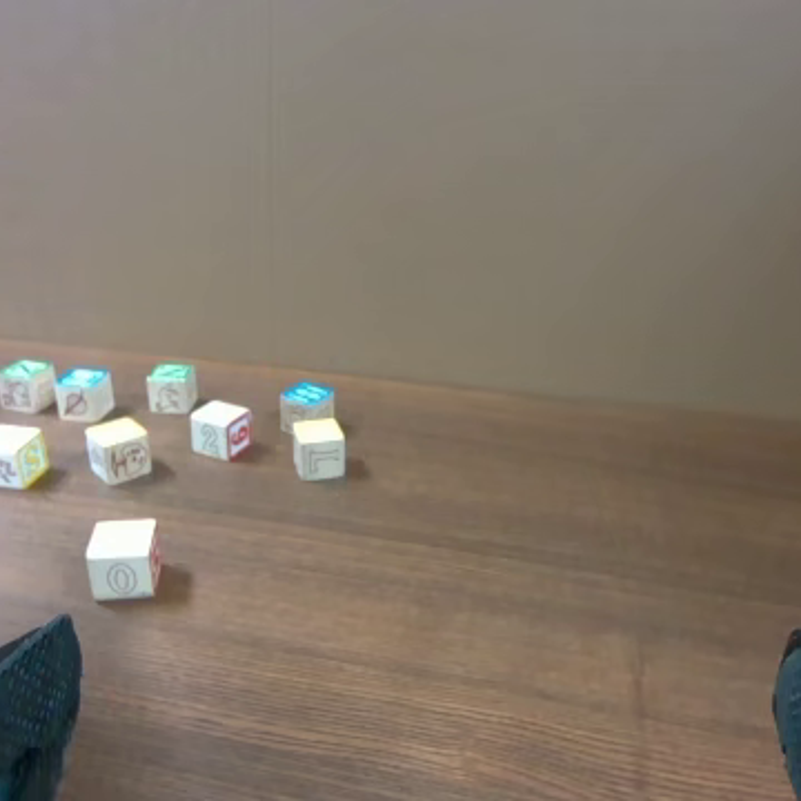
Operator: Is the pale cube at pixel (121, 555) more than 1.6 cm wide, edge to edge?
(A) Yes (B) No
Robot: A
